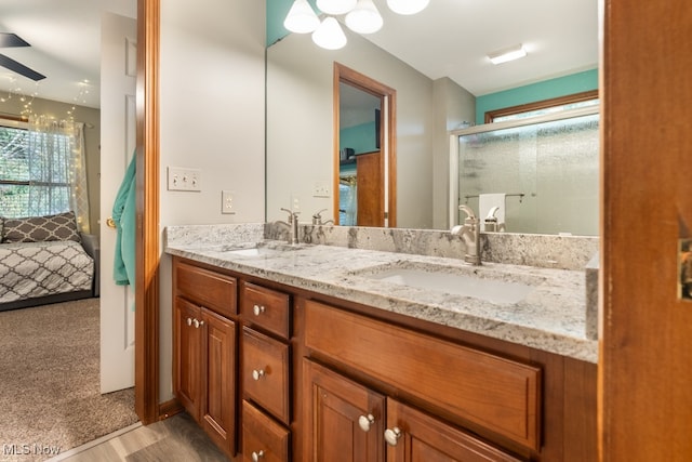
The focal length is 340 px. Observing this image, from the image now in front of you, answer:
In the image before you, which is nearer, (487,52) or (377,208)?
(487,52)

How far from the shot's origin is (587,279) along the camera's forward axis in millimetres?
471

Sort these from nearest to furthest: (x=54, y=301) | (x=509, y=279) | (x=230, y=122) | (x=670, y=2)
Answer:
(x=670, y=2), (x=509, y=279), (x=230, y=122), (x=54, y=301)

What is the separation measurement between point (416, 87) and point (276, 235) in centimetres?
106

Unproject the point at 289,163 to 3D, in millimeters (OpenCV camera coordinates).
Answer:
(-323, -381, 1957)

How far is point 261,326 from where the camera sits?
3.51 feet

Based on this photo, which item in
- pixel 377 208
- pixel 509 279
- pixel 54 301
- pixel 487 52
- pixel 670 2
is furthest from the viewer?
pixel 54 301

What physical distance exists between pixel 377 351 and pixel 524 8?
116cm

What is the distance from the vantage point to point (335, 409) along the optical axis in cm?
82

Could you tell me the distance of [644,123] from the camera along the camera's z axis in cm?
34

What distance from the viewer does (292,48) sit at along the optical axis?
191 centimetres

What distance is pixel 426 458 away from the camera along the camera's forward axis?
648 millimetres

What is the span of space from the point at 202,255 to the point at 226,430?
0.63m

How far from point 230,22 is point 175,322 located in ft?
5.10

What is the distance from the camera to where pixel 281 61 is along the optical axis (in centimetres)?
195

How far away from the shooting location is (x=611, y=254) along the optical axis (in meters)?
0.36

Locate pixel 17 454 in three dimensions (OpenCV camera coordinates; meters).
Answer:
(-1.32, 0.90, 1.38)

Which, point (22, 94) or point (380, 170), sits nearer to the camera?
point (380, 170)

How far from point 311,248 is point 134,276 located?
36.1 inches

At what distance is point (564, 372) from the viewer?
1.65 ft

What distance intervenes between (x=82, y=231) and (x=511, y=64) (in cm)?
551

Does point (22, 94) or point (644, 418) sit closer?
point (644, 418)

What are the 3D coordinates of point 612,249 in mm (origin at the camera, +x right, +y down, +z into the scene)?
(275, 19, 355)
